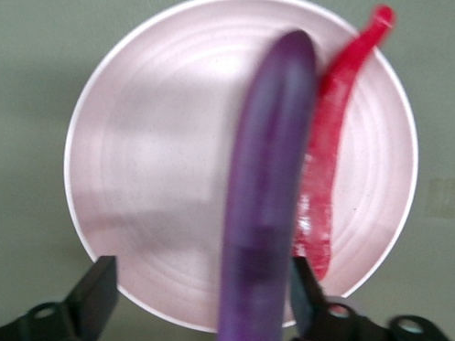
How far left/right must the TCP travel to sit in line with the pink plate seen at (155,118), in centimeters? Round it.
left 3cm
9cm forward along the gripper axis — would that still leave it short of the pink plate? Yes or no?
no
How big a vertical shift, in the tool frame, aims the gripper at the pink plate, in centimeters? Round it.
up 7cm
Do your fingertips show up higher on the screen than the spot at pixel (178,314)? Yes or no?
yes
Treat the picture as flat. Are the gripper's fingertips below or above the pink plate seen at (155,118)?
below
